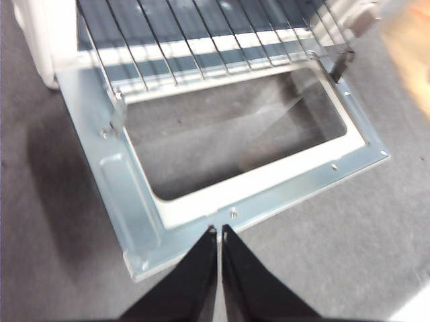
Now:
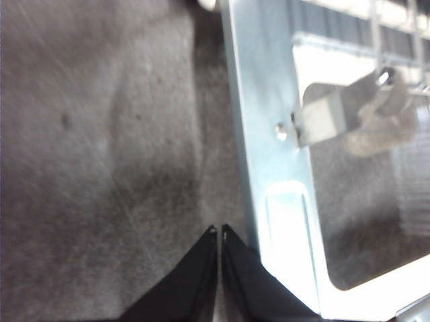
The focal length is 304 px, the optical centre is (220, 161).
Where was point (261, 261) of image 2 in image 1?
[102, 194]
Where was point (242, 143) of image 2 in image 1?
[82, 144]
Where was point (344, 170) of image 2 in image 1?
[203, 145]
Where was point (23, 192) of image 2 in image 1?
out of view
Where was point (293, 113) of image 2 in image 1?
[111, 121]
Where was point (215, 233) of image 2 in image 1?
on the gripper
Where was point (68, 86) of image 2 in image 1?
[2, 148]
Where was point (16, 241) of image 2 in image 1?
out of view
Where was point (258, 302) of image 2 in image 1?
on the gripper
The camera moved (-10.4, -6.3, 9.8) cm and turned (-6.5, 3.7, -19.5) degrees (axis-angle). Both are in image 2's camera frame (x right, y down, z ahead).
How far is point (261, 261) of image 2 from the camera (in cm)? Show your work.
Match in image 1: (102, 194)
Lens distortion: small
Without the rotation = (102, 194) rotated by (6.5, -3.7, 19.5) degrees = (80, 115)
Disparity in x = 80 - 261 = -181 px
Pixels from centre = 80 - 220 = -140 px
Depth = (focal length * move right - pixels from centre * move ahead) / disparity = (304 * (-10.4) - (-140) * 9.8) / (-181) = (-3161.6 - (-1372)) / (-181) = -1789.6 / (-181) = 9.9 cm
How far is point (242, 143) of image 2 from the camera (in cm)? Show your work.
Match in image 1: (82, 144)
Lens distortion: small
Without the rotation = (82, 144) rotated by (6.5, -3.7, 19.5) degrees = (75, 57)
Disparity in x = 75 - 242 = -167 px
Pixels from centre = 75 - 220 = -145 px
Depth = (focal length * move right - pixels from centre * move ahead) / disparity = (304 * (-10.4) - (-145) * 9.8) / (-167) = (-3161.6 - (-1421)) / (-167) = -1740.6 / (-167) = 10.4 cm
